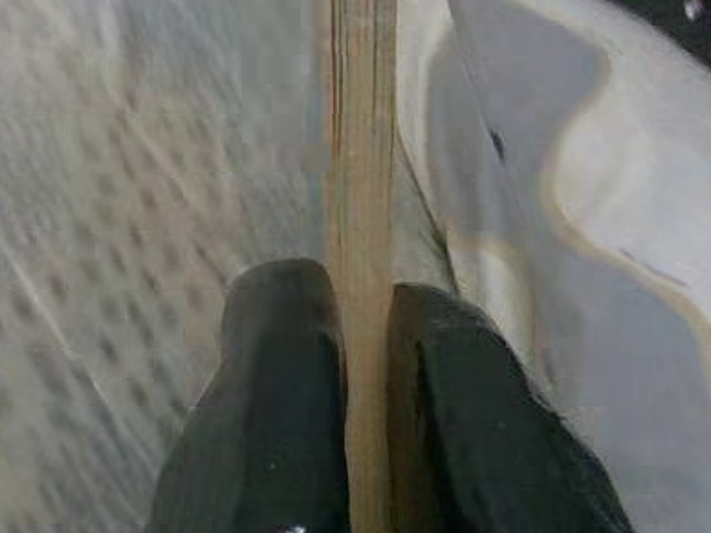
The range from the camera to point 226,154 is 14 inches.
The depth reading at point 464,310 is 3 inches.
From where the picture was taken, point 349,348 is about 4 inches away.
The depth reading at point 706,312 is 14 inches.
